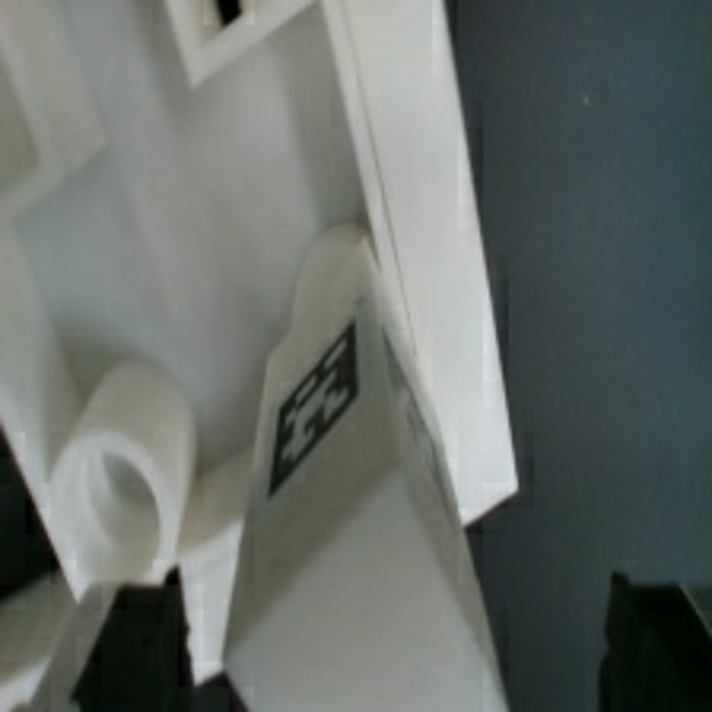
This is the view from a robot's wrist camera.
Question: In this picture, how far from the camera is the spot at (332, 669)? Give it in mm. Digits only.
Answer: 73

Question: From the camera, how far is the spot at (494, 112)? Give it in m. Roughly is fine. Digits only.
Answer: 0.15

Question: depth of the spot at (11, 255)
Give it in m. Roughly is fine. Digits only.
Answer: 0.14

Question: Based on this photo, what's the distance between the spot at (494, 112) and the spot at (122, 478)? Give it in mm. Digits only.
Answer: 130

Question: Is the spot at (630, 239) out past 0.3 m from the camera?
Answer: No

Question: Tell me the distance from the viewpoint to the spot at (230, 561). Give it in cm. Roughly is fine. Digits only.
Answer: 14

